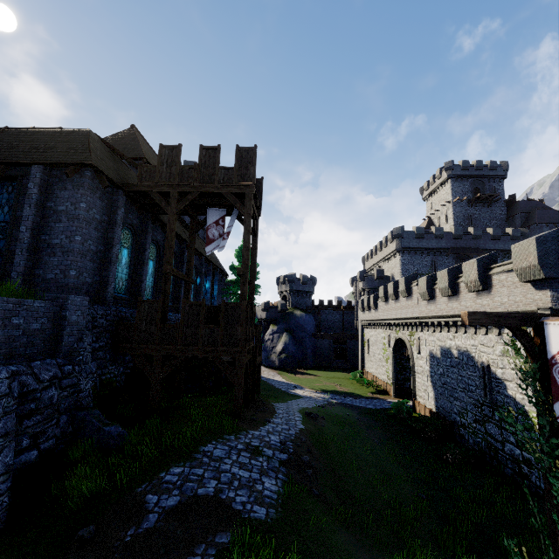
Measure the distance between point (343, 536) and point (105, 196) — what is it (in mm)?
16170

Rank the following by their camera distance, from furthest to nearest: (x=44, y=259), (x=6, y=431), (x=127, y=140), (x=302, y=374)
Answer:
(x=302, y=374), (x=127, y=140), (x=44, y=259), (x=6, y=431)

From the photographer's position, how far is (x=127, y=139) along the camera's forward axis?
79.7 feet

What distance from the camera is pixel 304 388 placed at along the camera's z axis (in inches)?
1308

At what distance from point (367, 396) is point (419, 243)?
27142mm

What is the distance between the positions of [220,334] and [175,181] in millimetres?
8017

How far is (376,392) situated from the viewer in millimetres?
32219

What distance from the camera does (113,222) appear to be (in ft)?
45.7

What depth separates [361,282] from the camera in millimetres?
52281

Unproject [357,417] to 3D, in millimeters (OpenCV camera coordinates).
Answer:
(6109, 10751, 21844)

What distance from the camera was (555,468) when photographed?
621 centimetres

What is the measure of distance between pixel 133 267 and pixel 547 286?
67.7ft

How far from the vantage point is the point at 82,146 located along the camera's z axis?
13.1 meters

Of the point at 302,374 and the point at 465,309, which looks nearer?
the point at 465,309

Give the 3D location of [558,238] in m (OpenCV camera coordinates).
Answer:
(12.10, -1.76, 12.12)

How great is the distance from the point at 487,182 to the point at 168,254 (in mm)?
61892

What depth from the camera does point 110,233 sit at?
13844mm

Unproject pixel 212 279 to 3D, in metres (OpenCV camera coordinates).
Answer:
(-7.89, 0.05, 33.00)

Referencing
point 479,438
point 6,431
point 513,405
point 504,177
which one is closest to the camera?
point 6,431

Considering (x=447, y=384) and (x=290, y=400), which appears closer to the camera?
(x=447, y=384)

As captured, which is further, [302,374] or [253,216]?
[302,374]

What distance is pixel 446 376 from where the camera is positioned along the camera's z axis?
20578 millimetres

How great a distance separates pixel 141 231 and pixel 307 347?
1528 inches
